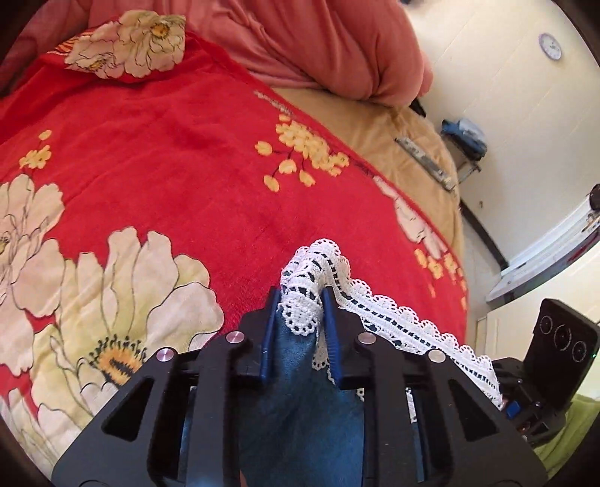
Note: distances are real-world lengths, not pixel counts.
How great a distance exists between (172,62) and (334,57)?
244mm

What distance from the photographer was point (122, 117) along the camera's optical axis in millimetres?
148

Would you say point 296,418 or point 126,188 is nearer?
point 296,418

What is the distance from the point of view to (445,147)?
0.562 metres

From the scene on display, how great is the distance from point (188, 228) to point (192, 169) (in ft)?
0.168

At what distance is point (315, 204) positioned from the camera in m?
0.186

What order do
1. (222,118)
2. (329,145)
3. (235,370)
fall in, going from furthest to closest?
(329,145), (222,118), (235,370)

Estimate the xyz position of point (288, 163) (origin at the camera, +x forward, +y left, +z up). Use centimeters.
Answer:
(19.8, 1.0, 6.7)

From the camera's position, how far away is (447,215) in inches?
12.29

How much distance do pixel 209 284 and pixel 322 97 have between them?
384 millimetres

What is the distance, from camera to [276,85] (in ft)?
1.043

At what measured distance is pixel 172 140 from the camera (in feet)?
0.529

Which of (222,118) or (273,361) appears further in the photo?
(222,118)

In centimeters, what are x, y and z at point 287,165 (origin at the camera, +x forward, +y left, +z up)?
(19.6, 1.0, 6.4)

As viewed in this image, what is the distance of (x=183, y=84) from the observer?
198mm

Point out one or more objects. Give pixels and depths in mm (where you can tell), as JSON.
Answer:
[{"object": "tan sheet", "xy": [394, 139], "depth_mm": 407}, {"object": "red floral blanket", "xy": [169, 157], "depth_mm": 155}, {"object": "white lace hem", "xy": [394, 318]}, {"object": "pink duvet", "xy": [319, 45], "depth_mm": 263}]

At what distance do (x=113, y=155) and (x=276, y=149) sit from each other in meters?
0.148

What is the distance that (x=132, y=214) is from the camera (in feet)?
0.407
